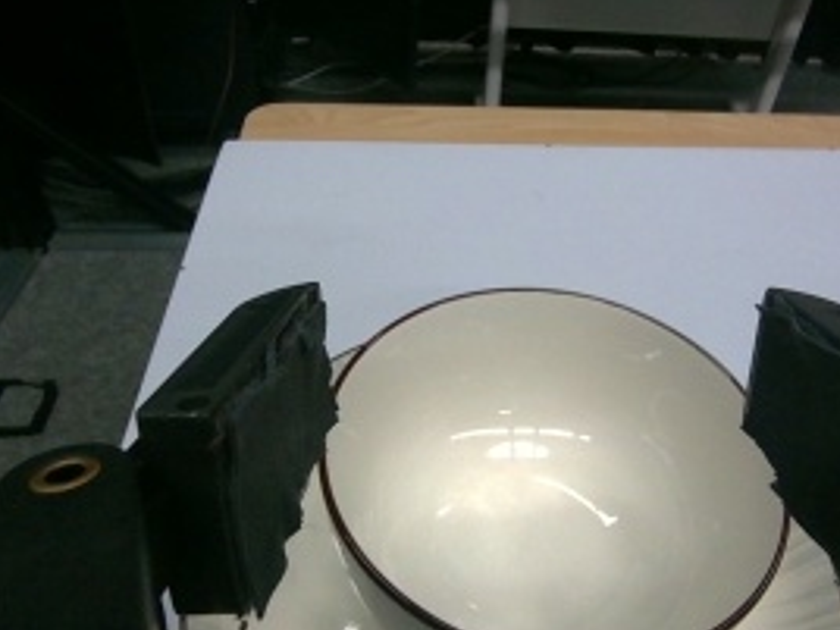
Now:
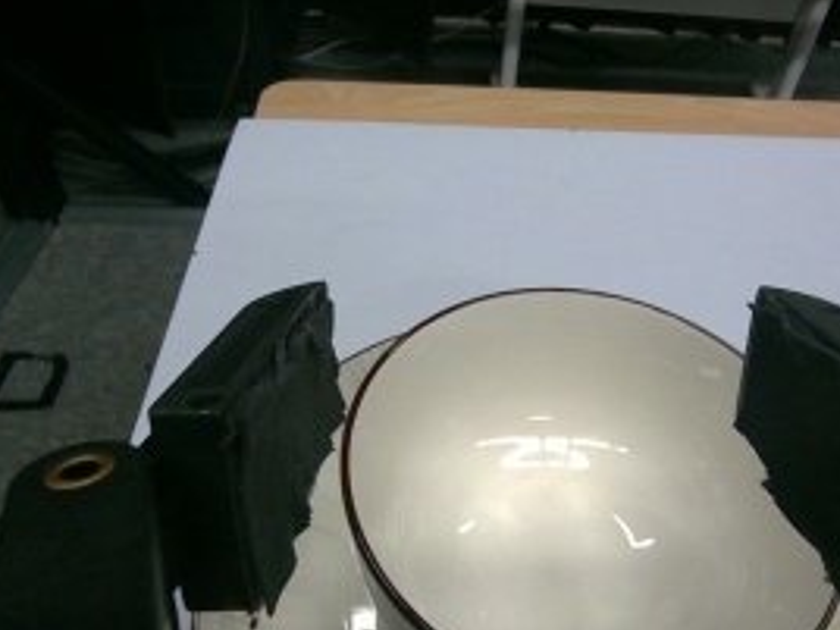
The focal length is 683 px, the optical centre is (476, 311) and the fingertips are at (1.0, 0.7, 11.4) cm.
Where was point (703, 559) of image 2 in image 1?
[666, 535]
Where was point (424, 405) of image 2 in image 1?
[399, 400]
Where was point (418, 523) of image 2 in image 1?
[395, 510]
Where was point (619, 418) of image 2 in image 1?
[585, 409]
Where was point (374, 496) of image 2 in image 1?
[352, 486]
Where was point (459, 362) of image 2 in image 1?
[431, 358]
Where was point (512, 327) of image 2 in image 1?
[482, 326]
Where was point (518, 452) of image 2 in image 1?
[491, 444]
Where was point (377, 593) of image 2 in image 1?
[360, 576]
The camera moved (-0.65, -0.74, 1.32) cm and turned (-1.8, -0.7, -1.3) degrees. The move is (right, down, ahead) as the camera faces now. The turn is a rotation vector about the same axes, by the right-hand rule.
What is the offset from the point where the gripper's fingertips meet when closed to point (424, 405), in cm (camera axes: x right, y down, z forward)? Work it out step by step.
Match in image 1: (399, 400)
Lens distortion: small
Corrected for the turn = (399, 400) rotated by (1.8, 0.7, 1.3) degrees = (406, 376)
Shift in y = 376 - 405 = -29 px
Pixels from centre = 376 - 311 = 65 px
Depth = (focal length × move down - pixels from centre × move ahead) / shift = (683 × (-0.74) - 65 × 1.32) / (-29) = (-505.42 - 85.8) / (-29) = -591.22 / (-29) = 20.4 cm
Right of the camera = (x - centre x) × depth / focal length = (424 - 476) × 20.4 / 683 = -1.6 cm
Down from the camera = (y - centre y) × depth / focal length = (405 - 311) × 20.4 / 683 = 2.8 cm
Offset = (right, down, depth) - fingertips = (-1.6, 2.8, 20.4) - (1.0, 0.7, 11.4) = (-2.6, 2.1, 9.0) cm
Would closing now pinch that exact spot? no
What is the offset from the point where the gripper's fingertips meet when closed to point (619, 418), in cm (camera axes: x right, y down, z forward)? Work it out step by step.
Match in image 1: (585, 409)
Lens distortion: small
Corrected for the turn = (585, 409) rotated by (1.8, 0.7, 1.3) degrees = (591, 390)
Shift in x = 591 - 619 = -28 px
Pixels from centre = 591 - 476 = 115 px
Depth = (focal length × move right - pixels from centre × move ahead) / shift = (683 × (-0.65) - 115 × 1.32) / (-28) = (-443.95 - 151.8) / (-28) = -595.75 / (-28) = 21.3 cm
Right of the camera = (x - centre x) × depth / focal length = (619 - 476) × 21.3 / 683 = 4.5 cm
Down from the camera = (y - centre y) × depth / focal length = (418 - 311) × 21.3 / 683 = 3.3 cm
Offset = (right, down, depth) - fingertips = (4.5, 3.3, 21.3) - (1.0, 0.7, 11.4) = (3.5, 2.6, 9.9) cm
Would closing now pinch that exact spot? no
